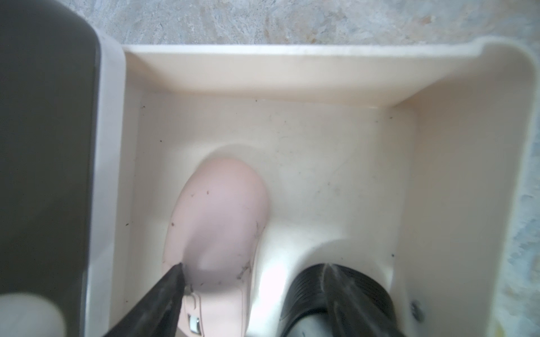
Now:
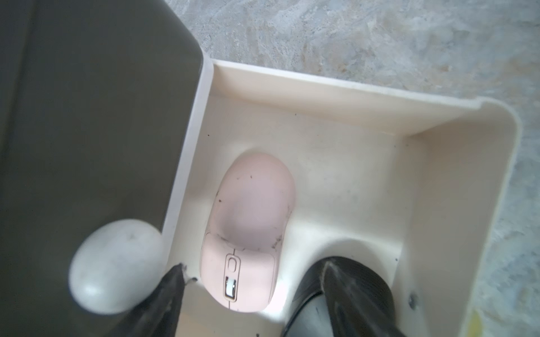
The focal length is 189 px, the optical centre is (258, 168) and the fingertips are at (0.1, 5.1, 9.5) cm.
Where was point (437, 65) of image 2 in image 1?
[418, 18]
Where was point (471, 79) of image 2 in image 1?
[458, 28]
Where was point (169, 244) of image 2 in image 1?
[106, 291]
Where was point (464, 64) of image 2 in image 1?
[449, 11]
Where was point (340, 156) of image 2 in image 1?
[317, 142]
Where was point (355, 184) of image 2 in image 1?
[336, 174]
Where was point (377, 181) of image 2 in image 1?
[363, 166]
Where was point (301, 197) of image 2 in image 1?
[275, 199]
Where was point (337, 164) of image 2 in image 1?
[312, 154]
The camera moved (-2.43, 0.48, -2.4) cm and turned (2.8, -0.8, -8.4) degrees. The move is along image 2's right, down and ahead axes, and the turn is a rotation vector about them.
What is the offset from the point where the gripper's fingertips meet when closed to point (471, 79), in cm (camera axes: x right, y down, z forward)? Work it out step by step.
Match in image 1: (458, 28)
Lens distortion: small
Corrected for the turn = (458, 28) rotated by (-2.8, 0.8, 8.4) degrees = (475, 70)
Disparity in y = 70 − 79 = -9 px, too small to triangulate
Estimated depth ≈ 18.6 cm
Right of the camera ≈ 21.0 cm
Down from the camera ≈ -8.2 cm
From the fingertips = (right, down, depth) − fingertips = (21.0, -8.2, 18.6) − (0.1, 5.1, 9.5) = (20.9, -13.3, 9.1) cm
Between the fingers? no
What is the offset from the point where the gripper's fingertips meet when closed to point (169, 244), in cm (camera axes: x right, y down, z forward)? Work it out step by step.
Match in image 1: (106, 291)
Lens distortion: small
Corrected for the turn = (106, 291) rotated by (-2.8, 0.8, 8.4) degrees = (89, 279)
Disparity in x = 89 − 169 = -80 px
Pixels from centre = 89 − 258 = -169 px
Depth = (focal length × move right − pixels from centre × move ahead) ÷ disparity = (189 × (-2.43) − (-169) × (-2.4)) ÷ (-80) = (-459.27 − 405.6) ÷ (-80) = -864.87 ÷ (-80) = 10.8 cm
Right of the camera ≈ -5.1 cm
Down from the camera ≈ 4.0 cm
From the fingertips = (right, down, depth) − fingertips = (-5.1, 4.0, 10.8) − (0.1, 5.1, 9.5) = (-5.2, -1.1, 1.3) cm
Between the fingers? no
